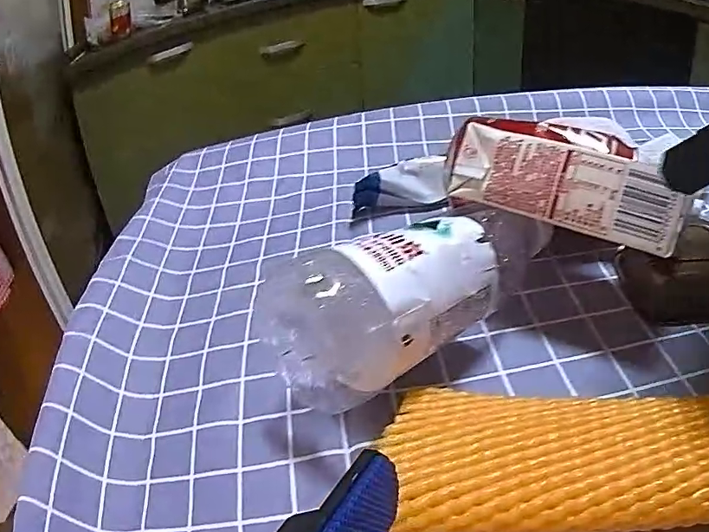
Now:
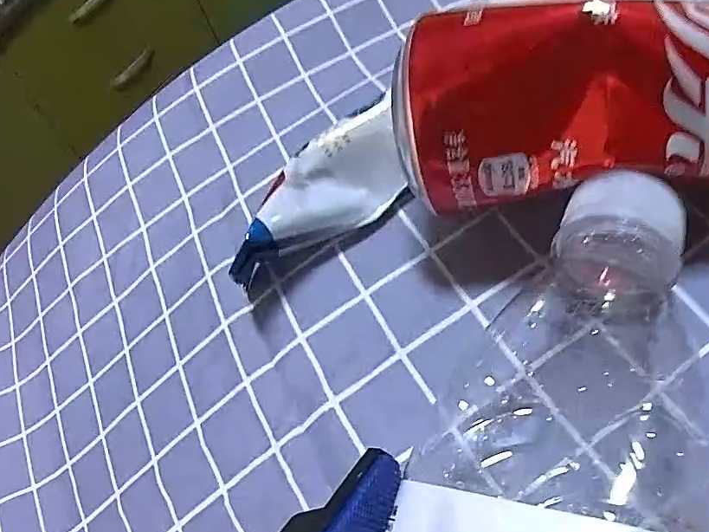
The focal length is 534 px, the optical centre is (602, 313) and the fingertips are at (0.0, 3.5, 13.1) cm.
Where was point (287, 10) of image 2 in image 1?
[428, 105]
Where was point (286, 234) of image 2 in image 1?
[386, 187]
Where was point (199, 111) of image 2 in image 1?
[360, 134]
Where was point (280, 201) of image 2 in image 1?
[389, 172]
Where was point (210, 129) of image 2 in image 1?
[362, 146]
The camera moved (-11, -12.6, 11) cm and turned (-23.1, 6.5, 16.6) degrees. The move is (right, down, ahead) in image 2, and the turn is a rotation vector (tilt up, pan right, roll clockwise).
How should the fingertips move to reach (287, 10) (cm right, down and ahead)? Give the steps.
Same point in image 1: (428, 105)
Lens distortion: too large to triangulate
Depth ≈ 21.3 cm
Right of the camera ≈ -16.7 cm
Down from the camera ≈ -16.1 cm
Offset = (right, down, depth) − fingertips = (-16.7, -16.1, 21.3) − (0.0, 3.5, 13.1) = (-16.7, -19.6, 8.2) cm
If I closed now, would that point be between the fingertips? no
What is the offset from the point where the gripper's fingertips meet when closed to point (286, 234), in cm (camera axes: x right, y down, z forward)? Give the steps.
Same point in image 1: (386, 187)
Lens distortion: large, but it has little effect on this depth
Without the rotation = (386, 187) rotated by (23.1, -6.5, -16.6) degrees = (193, 8)
Parallax in y = 8 − 234 = -226 px
Pixels from centre = 8 − 313 = -305 px
Depth = (focal length × move down − pixels from centre × move ahead) ÷ parallax = (534 × (-12.6) − (-305) × 11) ÷ (-226) = (-6728.4 − (-3355)) ÷ (-226) = -3373.4 ÷ (-226) = 14.9 cm
Right of the camera ≈ -10.2 cm
Down from the camera ≈ -2.5 cm
Offset = (right, down, depth) − fingertips = (-10.2, -2.5, 14.9) − (0.0, 3.5, 13.1) = (-10.2, -6.0, 1.8) cm
If I closed now, would that point be between the fingertips? no
